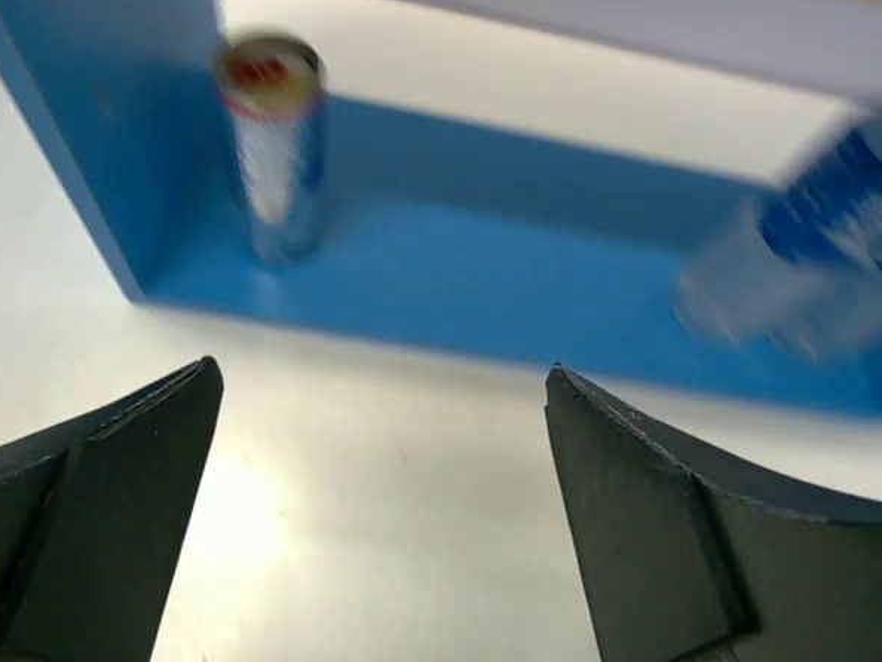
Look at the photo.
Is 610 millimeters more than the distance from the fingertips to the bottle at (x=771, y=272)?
yes

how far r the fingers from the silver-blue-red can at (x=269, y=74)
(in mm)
approximately 182 millimeters

